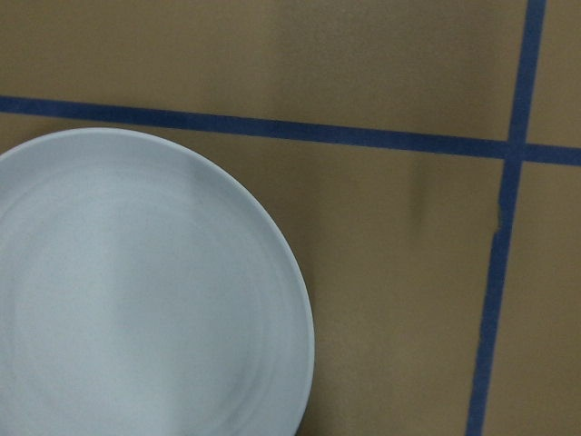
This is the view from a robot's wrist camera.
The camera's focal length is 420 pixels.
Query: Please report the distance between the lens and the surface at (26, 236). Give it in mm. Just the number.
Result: 243
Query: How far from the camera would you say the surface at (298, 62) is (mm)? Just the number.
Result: 235
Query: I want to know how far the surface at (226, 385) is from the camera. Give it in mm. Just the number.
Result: 250
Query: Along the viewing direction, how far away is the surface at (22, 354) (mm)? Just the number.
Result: 252
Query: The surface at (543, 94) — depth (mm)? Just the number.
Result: 228
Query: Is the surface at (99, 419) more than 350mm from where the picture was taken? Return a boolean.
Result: false
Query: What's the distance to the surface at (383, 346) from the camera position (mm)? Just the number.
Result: 248
